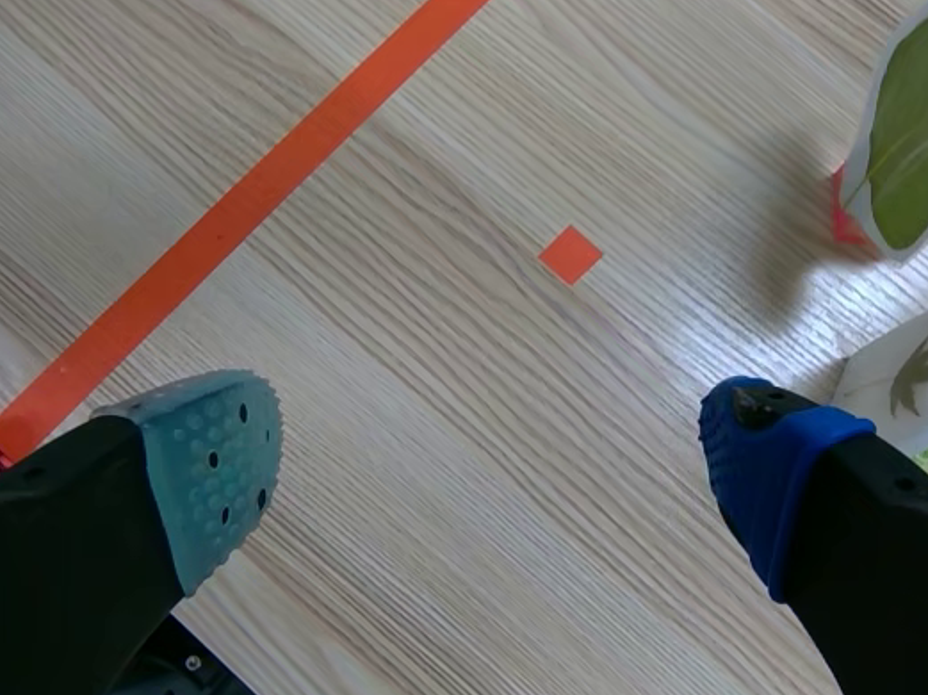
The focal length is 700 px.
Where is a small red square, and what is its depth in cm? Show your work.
Pixel: (570, 253)
Edge pixels: (556, 240), (587, 272)
Apparent size = √((587 - 556)² + (272 - 240)²) = 45 px
Actual size ≈ 1.9 cm
Distance = focal length · actual size / apparent size = 700 · 1.9 / 45 = 29.6 cm
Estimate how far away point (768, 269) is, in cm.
30.8
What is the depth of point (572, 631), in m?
0.276
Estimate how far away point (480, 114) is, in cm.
31.0
